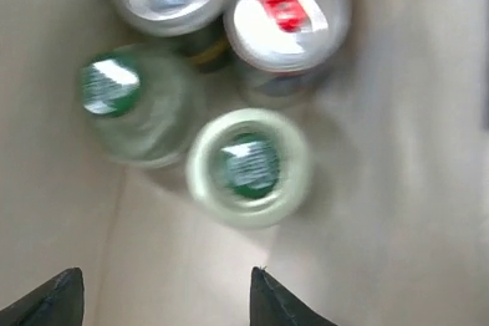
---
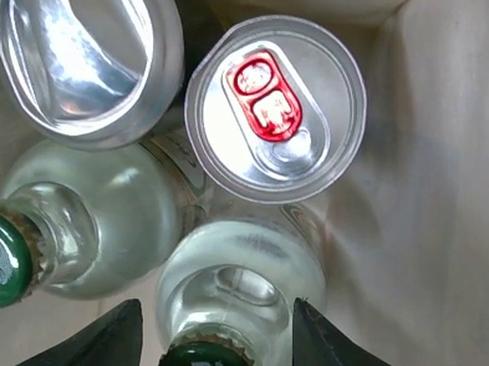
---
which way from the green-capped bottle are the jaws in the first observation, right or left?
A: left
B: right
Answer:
B
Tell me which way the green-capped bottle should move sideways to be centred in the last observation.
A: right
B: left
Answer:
A
